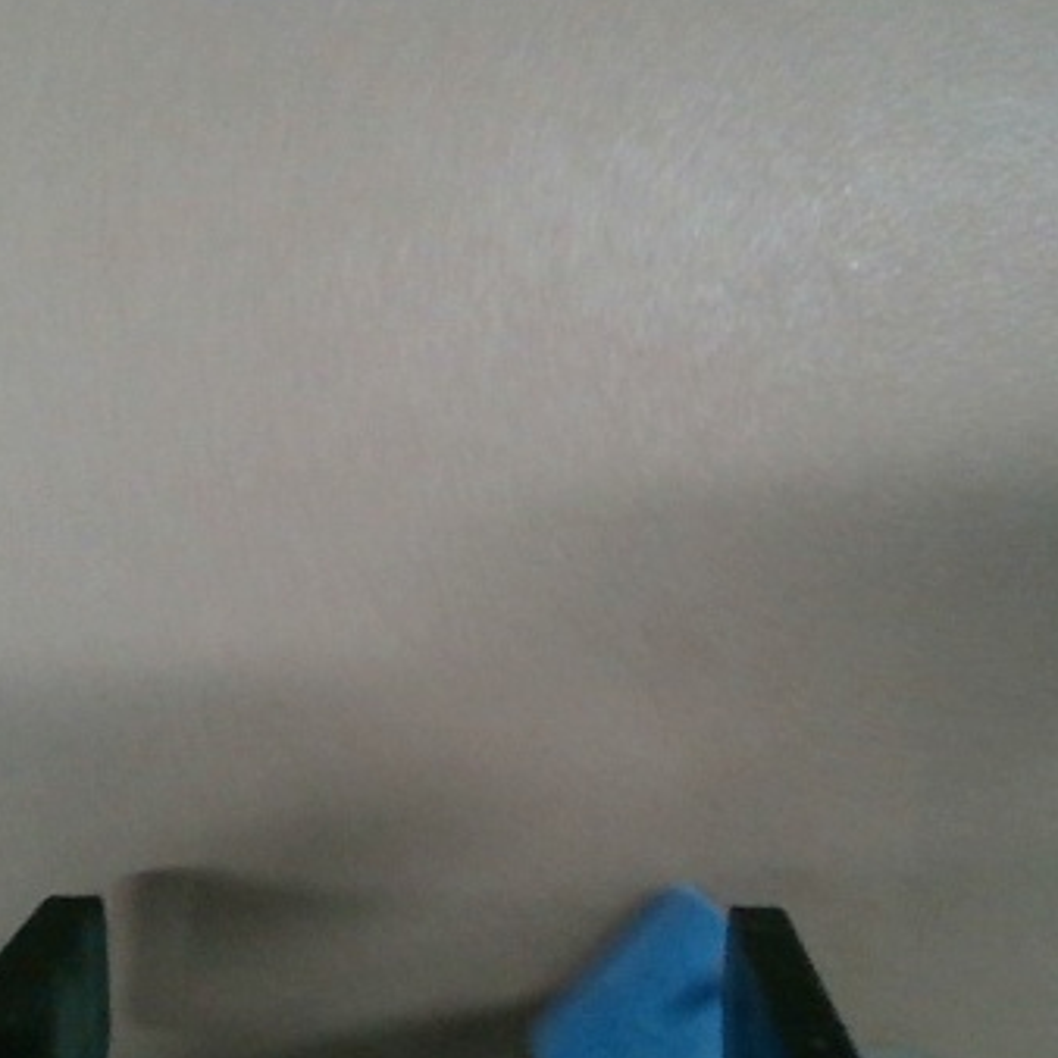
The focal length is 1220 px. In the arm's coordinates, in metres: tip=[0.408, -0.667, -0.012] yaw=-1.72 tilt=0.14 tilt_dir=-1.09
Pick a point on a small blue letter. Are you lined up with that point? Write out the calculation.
Small blue letter: at (640, 1053)
Spot straight below the gripper: (415, 979)
Error right in the image ≈ 0.028 m
Error up in the image ≈ -0.006 m
Image right, in the arm's axes = (cos(yaw), sin(yaw)) = (cos(-1.72), sin(-1.72)) = (-0.149, -0.989)
Image up, in the arm's axes = (-sin(yaw), cos(yaw)) = (0.989, -0.149)
Move = error right × image right + error up × image up = 0.028 × (-0.149, -0.989) + (-0.006) × (0.989, -0.149) = (-0.010, -0.027) m
New position = tip + move = (0.408, -0.667) + (-0.010, -0.027) = (0.398, -0.694) m
Distance to move = √((-0.010)² + (-0.027)²) = 0.029 m
Lined up (within 0.02 m)? 0.029 ≥ 0.02, so no
